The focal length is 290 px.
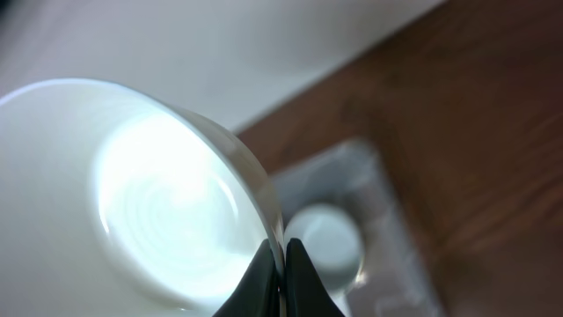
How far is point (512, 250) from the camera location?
0.34 meters

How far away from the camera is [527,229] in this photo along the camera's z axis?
1.110ft

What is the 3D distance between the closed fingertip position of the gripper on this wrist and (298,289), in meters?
0.03

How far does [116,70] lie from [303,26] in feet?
0.82

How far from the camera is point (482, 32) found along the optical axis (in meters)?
0.41

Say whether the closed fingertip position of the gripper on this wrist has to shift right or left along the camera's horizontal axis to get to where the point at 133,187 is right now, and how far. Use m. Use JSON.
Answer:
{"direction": "left", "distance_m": 0.072}

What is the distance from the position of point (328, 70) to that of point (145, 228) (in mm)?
438

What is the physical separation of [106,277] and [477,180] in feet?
1.38

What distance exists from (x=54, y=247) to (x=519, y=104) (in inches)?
19.41

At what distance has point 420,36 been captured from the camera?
45.2 cm

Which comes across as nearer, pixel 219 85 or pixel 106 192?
pixel 106 192

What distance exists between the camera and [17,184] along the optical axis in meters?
0.13

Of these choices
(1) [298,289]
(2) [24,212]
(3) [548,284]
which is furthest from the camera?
(3) [548,284]

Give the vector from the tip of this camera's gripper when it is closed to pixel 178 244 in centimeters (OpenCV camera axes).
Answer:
(-4.9, 0.8, 4.5)

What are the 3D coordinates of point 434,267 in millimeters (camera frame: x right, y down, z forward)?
(208, 147, 379)

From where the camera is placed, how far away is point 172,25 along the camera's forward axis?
1.083 feet

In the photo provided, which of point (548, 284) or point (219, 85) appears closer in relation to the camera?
point (548, 284)

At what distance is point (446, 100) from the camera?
1.355 ft

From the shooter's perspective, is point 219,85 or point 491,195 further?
point 219,85

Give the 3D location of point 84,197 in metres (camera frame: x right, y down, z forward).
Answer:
(-0.097, 0.020, 0.142)

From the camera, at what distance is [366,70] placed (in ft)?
1.60

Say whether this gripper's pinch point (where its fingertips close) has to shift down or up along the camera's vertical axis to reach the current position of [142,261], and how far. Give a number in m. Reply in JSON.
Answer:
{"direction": "down", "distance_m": 0.019}

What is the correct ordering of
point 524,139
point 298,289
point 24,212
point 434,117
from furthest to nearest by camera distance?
1. point 434,117
2. point 524,139
3. point 24,212
4. point 298,289

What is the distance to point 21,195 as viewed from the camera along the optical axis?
0.13 meters

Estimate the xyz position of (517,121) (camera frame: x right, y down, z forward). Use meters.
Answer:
(0.308, -0.046, 0.364)

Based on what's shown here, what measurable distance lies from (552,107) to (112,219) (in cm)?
47.9

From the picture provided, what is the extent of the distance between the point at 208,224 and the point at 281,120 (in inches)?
17.42
